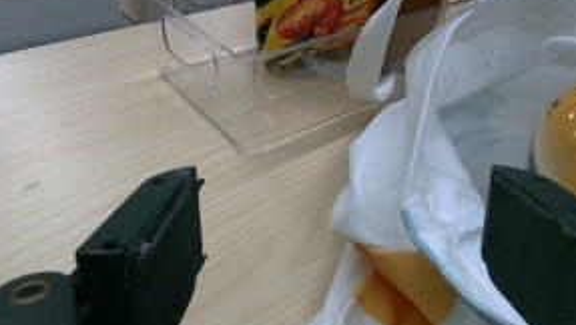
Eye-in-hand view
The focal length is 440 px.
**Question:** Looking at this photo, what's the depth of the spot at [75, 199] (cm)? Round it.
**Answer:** Approximately 28 centimetres.

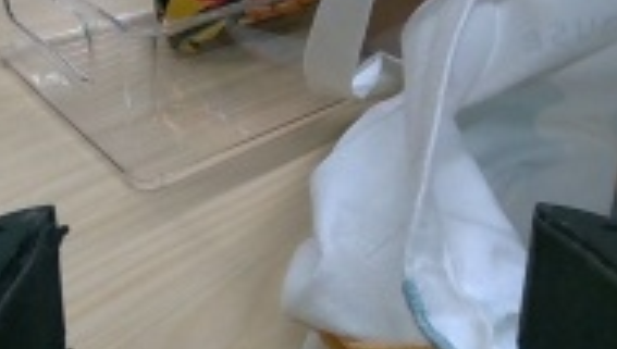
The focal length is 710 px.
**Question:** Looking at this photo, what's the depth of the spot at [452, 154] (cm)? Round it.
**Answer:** Approximately 22 centimetres.

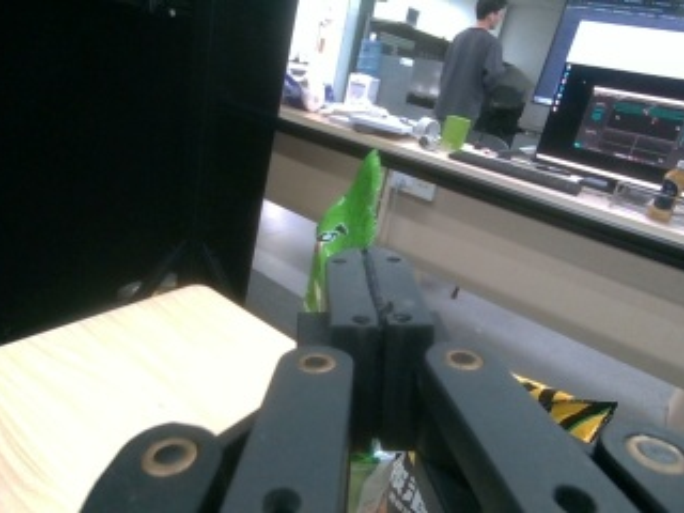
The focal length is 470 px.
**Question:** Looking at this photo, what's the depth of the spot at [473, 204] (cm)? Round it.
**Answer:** Approximately 156 centimetres.

